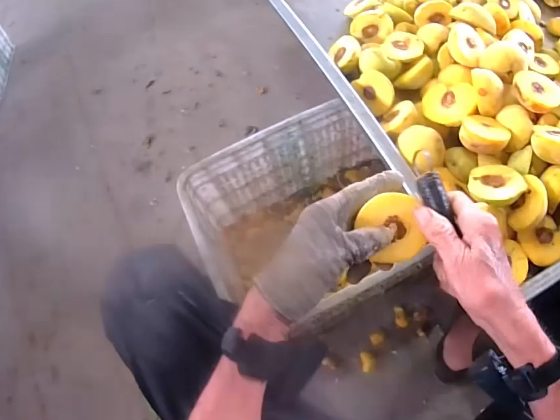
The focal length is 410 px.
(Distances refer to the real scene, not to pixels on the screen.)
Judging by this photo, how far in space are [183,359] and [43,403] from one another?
81.4cm

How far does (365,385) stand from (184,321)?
1.719ft

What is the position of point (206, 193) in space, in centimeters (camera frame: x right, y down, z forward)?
(-15.1, -3.6, 83.3)

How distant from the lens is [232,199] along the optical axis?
2.919 feet

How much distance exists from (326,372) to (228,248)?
37.2cm

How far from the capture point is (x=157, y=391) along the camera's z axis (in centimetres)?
39.6

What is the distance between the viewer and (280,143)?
0.81 meters

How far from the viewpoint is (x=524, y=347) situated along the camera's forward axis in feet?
0.91

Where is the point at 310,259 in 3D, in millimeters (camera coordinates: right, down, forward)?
(26, 41, 338)

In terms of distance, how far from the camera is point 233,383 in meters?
0.33

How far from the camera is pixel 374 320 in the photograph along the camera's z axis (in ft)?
2.74

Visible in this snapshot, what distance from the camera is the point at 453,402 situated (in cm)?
72.6

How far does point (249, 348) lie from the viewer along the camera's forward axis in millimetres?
342

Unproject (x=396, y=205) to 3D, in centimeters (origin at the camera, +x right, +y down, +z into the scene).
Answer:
(10.7, -0.5, 36.6)

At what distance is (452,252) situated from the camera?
12.98 inches
